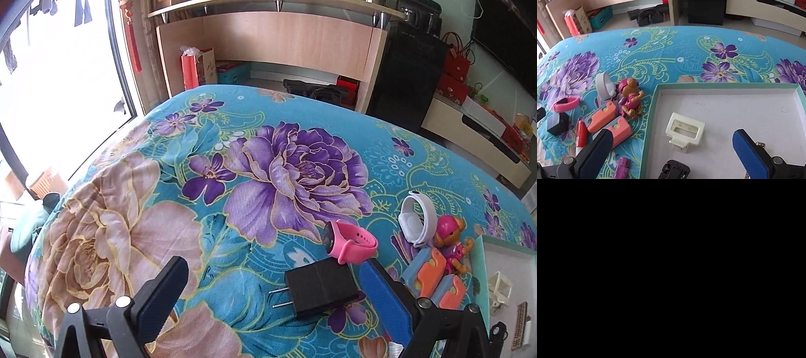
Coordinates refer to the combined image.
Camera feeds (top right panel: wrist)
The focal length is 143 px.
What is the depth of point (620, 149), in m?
0.213
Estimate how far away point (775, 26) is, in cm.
107.6
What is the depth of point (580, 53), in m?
0.392
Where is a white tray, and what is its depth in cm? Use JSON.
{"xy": [733, 92], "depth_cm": 24.5}
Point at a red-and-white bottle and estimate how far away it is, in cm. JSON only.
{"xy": [581, 135], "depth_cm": 21.3}
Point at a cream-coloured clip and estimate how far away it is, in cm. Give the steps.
Position in the image: (685, 131)
Opposite edges: (666, 128), (701, 140)
Apparent span = √((701 − 666)² + (140 − 128)²) = 37 px
True span ≈ 5.2 cm
Distance = focal length × true span / apparent span = 143 × 5.2 / 37 = 20.1 cm
